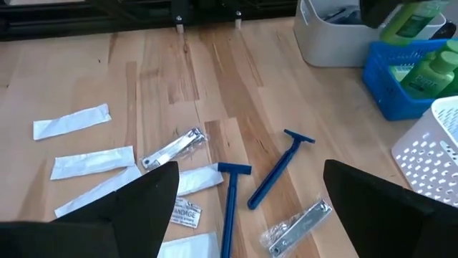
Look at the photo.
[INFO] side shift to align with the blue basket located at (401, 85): 21.2 centimetres to the right
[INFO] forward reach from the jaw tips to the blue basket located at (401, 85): 21.2 centimetres
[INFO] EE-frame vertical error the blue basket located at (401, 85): 0.2 centimetres up
